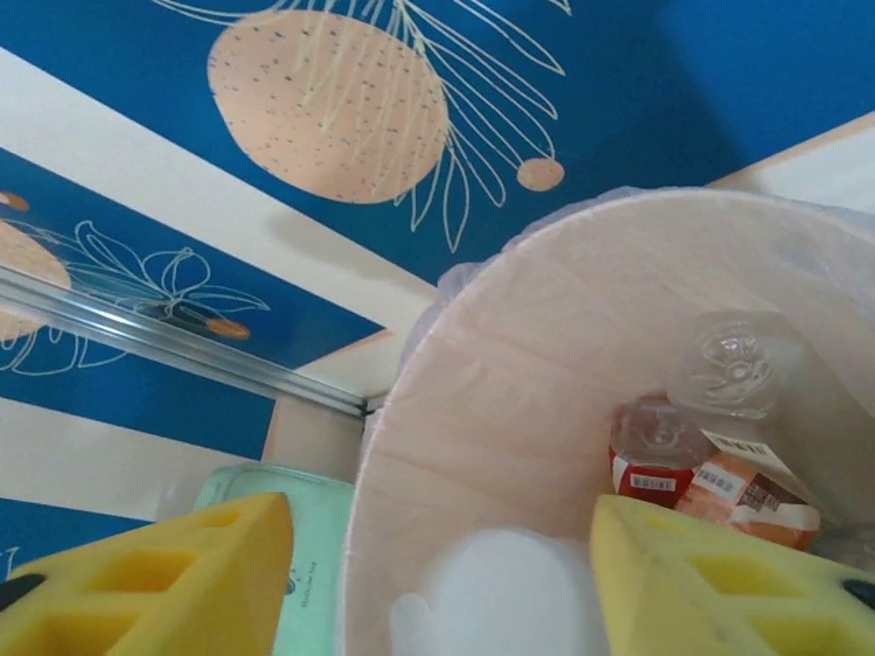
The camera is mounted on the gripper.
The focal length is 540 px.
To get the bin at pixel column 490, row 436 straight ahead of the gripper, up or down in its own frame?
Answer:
Down.
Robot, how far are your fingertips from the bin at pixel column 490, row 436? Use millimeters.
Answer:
Roughly 235 mm.
